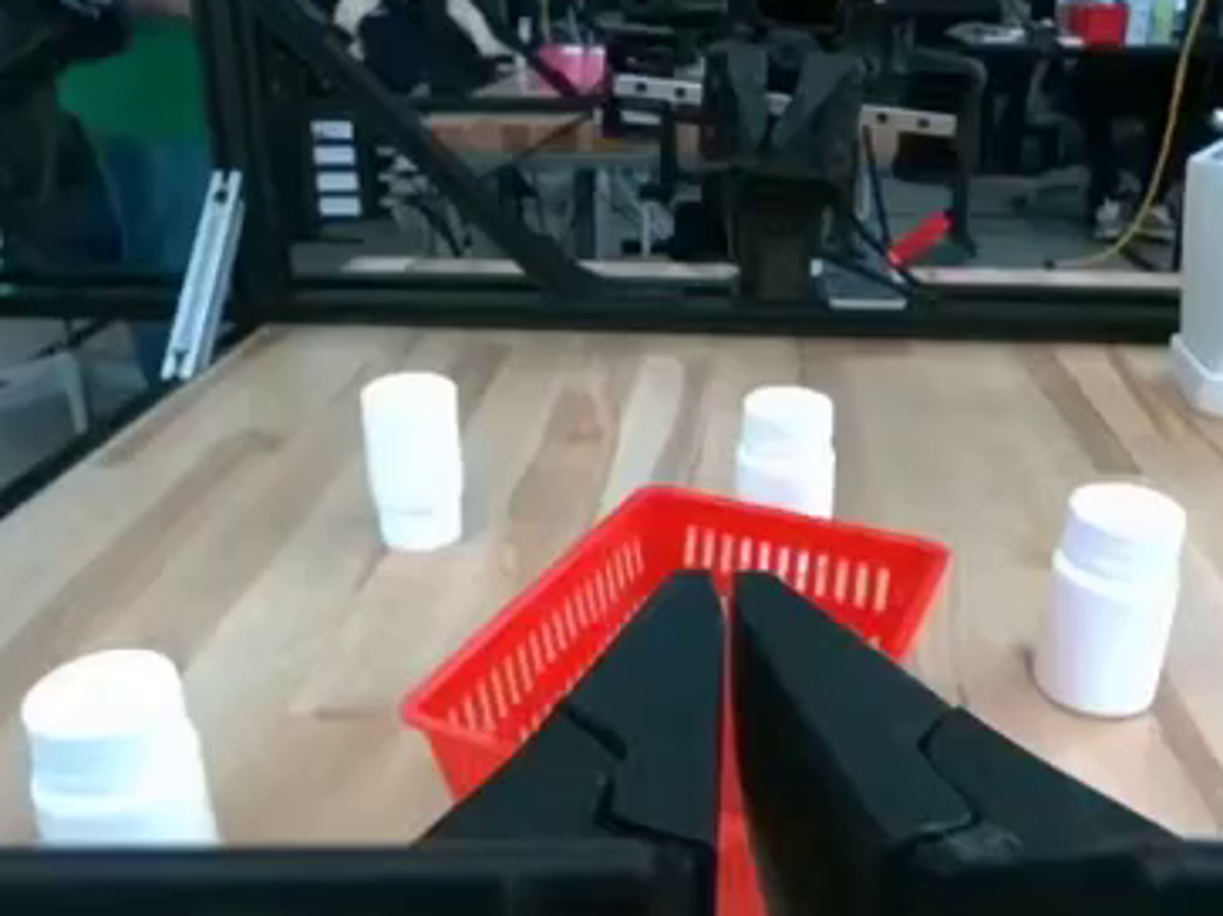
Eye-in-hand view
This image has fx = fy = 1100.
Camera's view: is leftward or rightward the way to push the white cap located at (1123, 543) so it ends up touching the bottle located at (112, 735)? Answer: Leftward.
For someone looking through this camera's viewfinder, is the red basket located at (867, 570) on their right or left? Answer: Right.
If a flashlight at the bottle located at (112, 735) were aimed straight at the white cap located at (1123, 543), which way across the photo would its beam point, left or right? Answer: Right.
